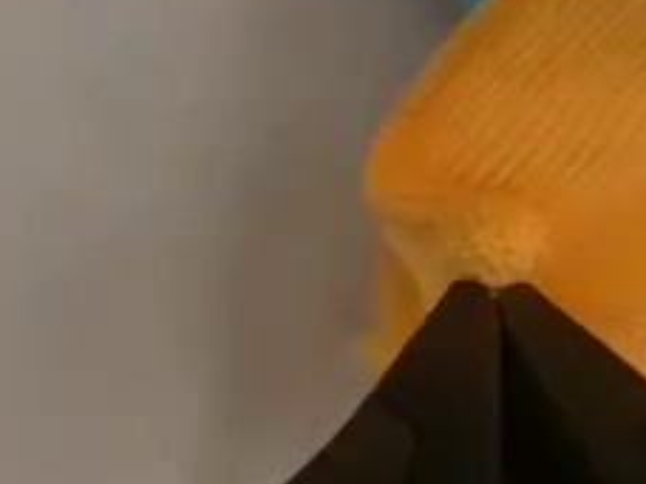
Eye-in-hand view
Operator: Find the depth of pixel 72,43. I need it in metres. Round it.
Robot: 0.13 metres
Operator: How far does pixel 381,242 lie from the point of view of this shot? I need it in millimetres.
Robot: 128 millimetres
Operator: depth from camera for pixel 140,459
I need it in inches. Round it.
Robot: 5 inches
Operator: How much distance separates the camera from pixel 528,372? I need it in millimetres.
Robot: 83 millimetres
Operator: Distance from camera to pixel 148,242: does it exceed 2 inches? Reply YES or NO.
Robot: YES
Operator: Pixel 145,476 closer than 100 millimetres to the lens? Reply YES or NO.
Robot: NO
